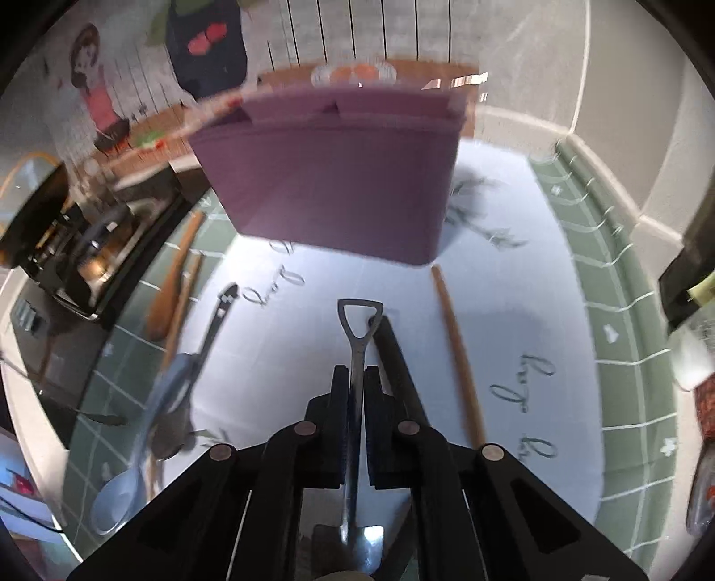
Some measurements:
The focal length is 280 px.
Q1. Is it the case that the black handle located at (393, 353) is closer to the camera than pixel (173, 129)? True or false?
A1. true

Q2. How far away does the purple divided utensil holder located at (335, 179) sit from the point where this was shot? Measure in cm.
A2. 14.7 cm

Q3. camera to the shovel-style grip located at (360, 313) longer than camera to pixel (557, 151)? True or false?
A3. false

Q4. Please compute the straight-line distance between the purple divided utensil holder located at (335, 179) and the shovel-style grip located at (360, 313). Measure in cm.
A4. 8.2 cm

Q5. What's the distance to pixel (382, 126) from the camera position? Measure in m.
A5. 0.109 m

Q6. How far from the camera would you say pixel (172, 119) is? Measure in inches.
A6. 13.9 in

